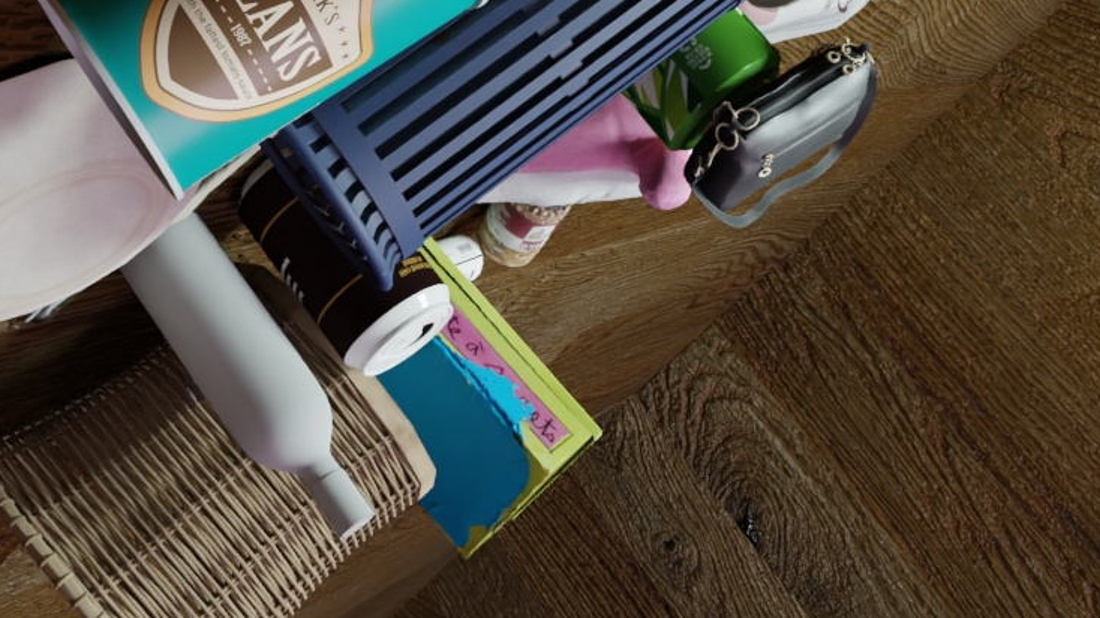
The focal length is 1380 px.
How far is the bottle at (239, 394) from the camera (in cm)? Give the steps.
Edge pixels: (153, 241), (362, 527)
Physical span parallel to the image plane ≈ 19.2 cm
Apparent span = sqrt((362 - 153)^2 + (527 - 241)^2) = 354 px
Distance = focal length * physical span / apparent span = 1380 * 19.2 / 354 = 74.8 cm
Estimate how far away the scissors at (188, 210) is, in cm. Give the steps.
Edge pixels: (25, 324), (254, 152)
Physical span parallel to the image plane ≈ 14.9 cm
Apparent span = sqrt((254 - 25)^2 + (324 - 152)^2) = 286 px
Distance = focal length * physical span / apparent span = 1380 * 14.9 / 286 = 71.9 cm
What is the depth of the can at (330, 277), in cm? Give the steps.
Edge pixels: (265, 161), (411, 357)
Physical span parallel to the image plane ≈ 14.0 cm
Apparent span = sqrt((411 - 265)^2 + (357 - 161)^2) = 244 px
Distance = focal length * physical span / apparent span = 1380 * 14.0 / 244 = 79.2 cm
